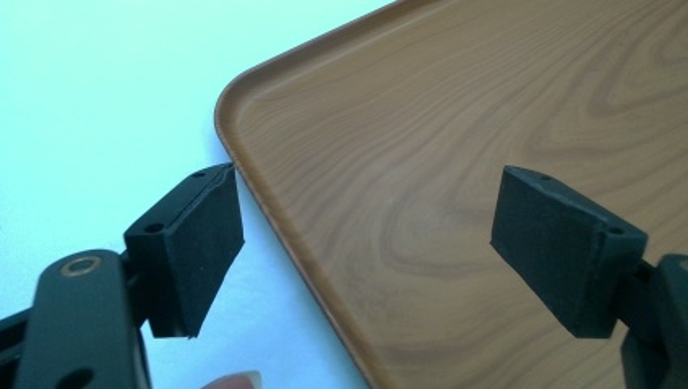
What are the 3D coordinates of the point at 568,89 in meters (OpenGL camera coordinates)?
(0.127, 0.060, -0.198)

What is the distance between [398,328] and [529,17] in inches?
8.38

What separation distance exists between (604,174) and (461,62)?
3.84 inches

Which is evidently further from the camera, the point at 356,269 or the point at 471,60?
the point at 471,60

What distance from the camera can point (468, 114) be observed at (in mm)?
192

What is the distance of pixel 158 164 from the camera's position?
0.185 m

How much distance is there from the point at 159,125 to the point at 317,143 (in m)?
0.090

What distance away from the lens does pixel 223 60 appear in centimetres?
21.7

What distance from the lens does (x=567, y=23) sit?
223 millimetres

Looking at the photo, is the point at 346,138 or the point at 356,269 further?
the point at 346,138

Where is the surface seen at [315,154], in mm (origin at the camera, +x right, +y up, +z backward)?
(-15, 21, -182)

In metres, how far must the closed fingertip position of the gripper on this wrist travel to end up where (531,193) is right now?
0.047

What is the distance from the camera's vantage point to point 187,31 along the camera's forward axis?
0.753 ft

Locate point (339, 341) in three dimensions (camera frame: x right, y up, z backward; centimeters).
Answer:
(-0.2, -5.6, -13.5)

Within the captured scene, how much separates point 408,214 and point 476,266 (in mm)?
38

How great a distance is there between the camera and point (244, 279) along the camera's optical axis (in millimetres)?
158

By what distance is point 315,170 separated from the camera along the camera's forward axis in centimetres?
17.8

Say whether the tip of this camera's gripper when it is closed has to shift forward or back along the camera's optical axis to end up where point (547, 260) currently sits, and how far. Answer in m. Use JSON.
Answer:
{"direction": "back", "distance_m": 0.022}

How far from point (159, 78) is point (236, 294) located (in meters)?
0.142

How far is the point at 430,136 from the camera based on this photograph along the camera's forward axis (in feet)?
0.608

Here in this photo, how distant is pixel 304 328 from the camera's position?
0.149 metres

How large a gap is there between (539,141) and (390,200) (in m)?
0.086

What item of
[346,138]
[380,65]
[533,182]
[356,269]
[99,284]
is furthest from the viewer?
[380,65]

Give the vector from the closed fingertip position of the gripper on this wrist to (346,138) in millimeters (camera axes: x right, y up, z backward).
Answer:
(-4, 25, -79)

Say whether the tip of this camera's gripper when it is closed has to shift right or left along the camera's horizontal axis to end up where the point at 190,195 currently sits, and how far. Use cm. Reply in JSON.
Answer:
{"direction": "left", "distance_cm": 4.2}

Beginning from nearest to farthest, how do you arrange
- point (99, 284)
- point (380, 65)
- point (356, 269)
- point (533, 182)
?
1. point (99, 284)
2. point (533, 182)
3. point (356, 269)
4. point (380, 65)
